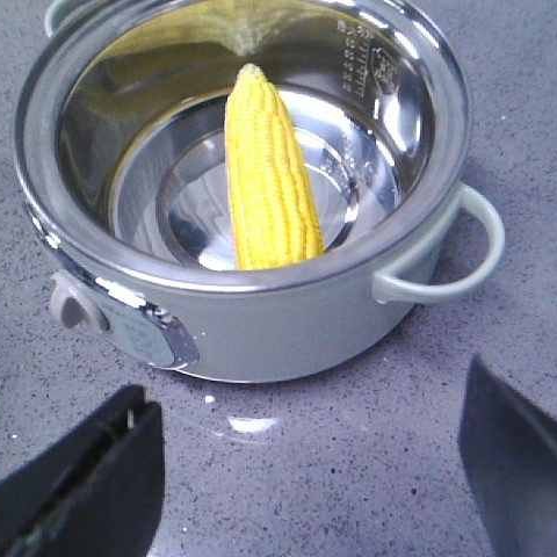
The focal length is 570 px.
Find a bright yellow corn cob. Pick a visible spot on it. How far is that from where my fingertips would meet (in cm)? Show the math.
Where the fingertips would meet: pixel (311, 421), depth ~ 11.7 cm
Bright yellow corn cob: pixel (270, 196), depth ~ 31.9 cm
Ahead = object depth - fingertip depth = 31.9 - 11.7 = 20.2 cm
Right of the fingertips ~ -1.7 cm
Down from the fingertips ~ -7.0 cm
Distance = sqrt(ahead**2 + right**2 + down**2) = sqrt(20.2**2 + (-1.7)**2 + (-7.0)**2) = 21.4 cm
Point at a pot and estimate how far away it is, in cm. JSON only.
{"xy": [121, 168], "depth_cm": 38.1}
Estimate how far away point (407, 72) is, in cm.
33.5
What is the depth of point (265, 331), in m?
0.273
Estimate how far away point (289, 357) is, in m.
0.305
